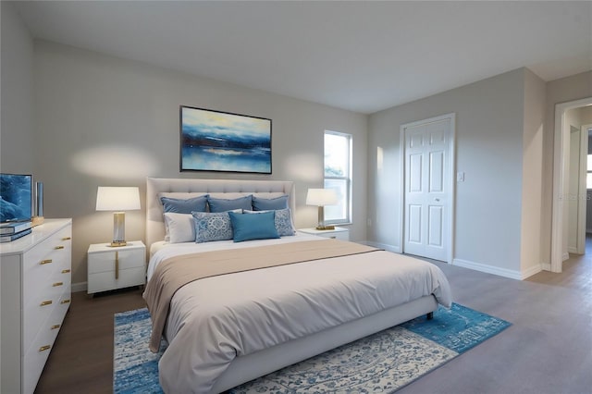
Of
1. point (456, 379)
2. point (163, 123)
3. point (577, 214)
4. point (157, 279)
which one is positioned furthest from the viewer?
point (577, 214)

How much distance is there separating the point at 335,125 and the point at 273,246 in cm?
304

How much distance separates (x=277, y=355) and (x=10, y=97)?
9.21 ft

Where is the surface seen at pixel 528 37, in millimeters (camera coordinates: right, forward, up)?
(2241, 2705, 1537)

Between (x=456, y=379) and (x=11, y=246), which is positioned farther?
(x=456, y=379)

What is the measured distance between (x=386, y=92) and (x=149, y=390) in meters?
4.31

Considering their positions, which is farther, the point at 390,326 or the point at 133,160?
the point at 133,160

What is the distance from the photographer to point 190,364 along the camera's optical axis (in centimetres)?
126

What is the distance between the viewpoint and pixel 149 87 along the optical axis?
10.9ft

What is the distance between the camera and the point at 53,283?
183 centimetres

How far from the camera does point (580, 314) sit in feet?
8.02

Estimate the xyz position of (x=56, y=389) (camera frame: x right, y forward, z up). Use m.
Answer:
(-1.31, 1.53, -1.05)

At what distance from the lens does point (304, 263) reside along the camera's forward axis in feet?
7.06

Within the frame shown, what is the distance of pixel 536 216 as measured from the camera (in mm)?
3674

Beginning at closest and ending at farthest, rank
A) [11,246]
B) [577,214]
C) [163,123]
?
[11,246] < [163,123] < [577,214]

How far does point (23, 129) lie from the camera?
98.1 inches

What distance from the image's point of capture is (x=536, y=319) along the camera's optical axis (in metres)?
2.37

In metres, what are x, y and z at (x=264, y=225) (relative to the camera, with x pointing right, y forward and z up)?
(-0.35, 3.08, -0.31)

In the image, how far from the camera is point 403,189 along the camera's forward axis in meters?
4.81

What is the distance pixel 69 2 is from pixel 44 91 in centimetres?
102

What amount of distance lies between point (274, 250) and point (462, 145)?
3177 mm

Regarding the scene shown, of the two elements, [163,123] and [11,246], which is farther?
[163,123]

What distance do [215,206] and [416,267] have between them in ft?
7.29
